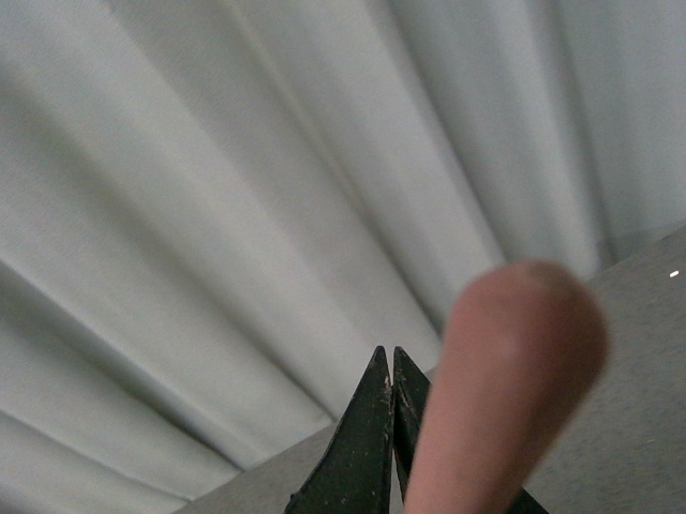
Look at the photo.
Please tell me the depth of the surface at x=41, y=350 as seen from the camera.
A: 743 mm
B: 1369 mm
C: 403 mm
C
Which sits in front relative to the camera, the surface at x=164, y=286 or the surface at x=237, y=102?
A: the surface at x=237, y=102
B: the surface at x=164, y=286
A
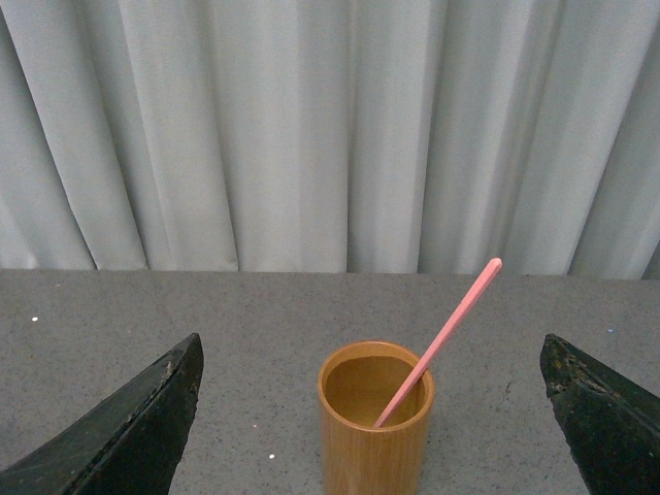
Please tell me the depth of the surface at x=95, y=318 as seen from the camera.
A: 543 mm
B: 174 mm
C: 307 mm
A
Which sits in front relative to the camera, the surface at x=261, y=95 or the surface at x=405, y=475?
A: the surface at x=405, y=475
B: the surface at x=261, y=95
A
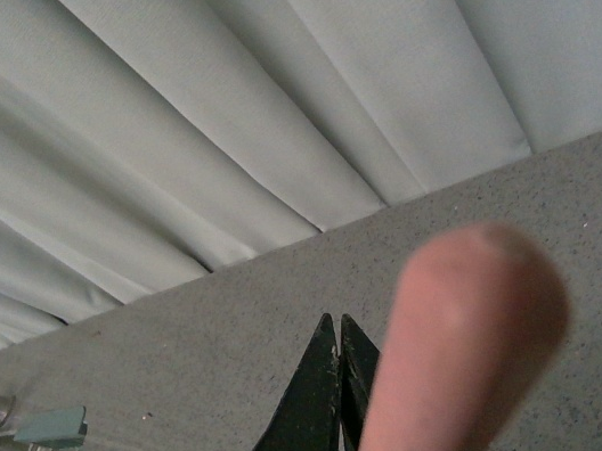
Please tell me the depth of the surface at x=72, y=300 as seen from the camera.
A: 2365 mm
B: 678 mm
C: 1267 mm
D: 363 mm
B
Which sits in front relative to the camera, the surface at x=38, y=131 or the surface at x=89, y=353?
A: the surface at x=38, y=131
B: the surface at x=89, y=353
A
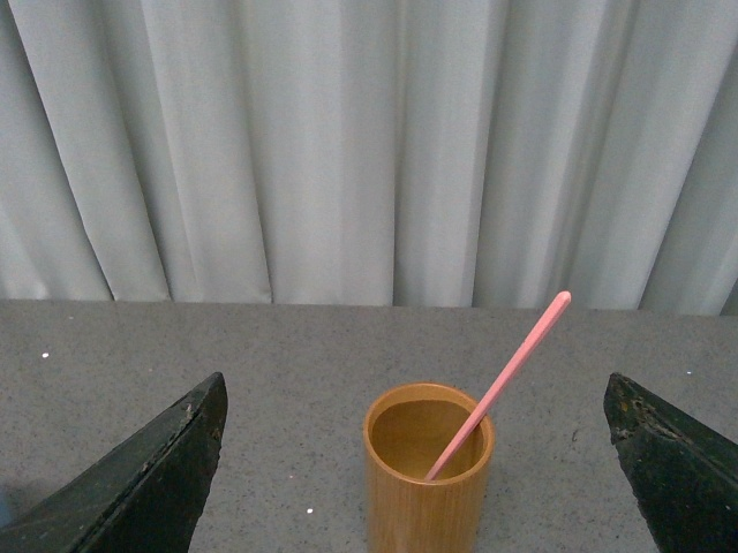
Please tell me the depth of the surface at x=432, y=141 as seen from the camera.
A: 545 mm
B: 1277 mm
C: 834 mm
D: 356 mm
A
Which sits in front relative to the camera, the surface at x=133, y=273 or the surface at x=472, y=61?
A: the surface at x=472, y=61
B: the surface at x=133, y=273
A
